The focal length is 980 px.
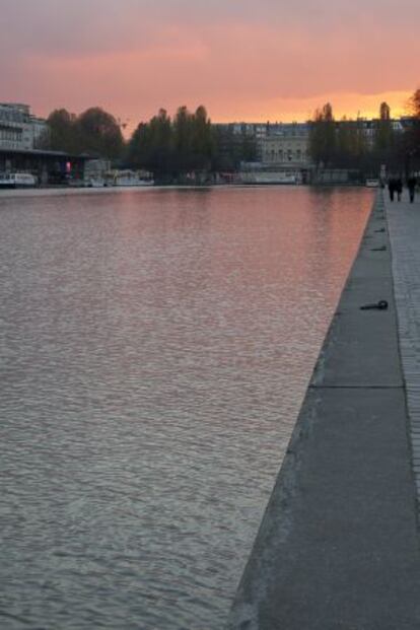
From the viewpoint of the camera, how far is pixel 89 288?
1375 centimetres

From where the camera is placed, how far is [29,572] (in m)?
3.84

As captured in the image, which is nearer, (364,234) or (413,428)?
(413,428)

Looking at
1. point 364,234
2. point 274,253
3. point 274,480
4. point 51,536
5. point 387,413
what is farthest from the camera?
point 364,234

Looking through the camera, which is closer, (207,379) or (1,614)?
(1,614)

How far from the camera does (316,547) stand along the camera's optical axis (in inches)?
150

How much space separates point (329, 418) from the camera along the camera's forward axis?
595cm

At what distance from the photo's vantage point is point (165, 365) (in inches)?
318

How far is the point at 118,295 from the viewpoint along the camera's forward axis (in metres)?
12.8

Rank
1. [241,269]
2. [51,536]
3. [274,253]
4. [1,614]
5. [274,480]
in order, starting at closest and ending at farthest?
[1,614], [51,536], [274,480], [241,269], [274,253]

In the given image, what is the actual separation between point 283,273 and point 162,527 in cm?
1156

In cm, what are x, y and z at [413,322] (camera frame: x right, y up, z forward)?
(200, -7, 962)

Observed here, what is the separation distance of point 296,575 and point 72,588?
0.85 meters

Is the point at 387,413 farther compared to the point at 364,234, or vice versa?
the point at 364,234

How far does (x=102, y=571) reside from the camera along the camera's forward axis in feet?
12.6

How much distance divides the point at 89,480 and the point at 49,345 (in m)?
4.16

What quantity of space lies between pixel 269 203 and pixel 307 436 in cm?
5674

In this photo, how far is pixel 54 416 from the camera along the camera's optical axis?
641cm

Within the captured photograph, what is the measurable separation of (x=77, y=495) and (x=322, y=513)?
4.22 ft

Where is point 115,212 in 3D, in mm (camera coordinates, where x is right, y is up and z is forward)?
(-4222, 4561, 43531)

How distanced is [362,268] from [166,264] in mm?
3647

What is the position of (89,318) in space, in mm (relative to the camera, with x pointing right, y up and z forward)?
(-1329, -34, 10812)

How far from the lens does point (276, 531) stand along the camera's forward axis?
13.1 feet
